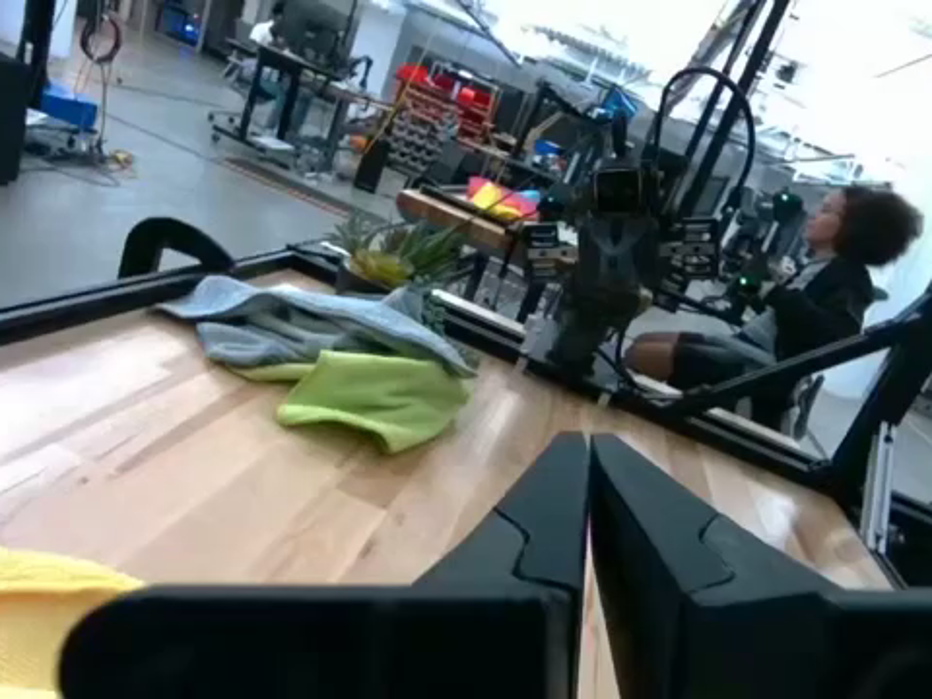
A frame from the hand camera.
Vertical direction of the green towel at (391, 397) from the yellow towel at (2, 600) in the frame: up
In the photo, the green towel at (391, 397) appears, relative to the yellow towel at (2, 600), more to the right.
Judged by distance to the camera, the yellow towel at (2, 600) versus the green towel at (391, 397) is closer.
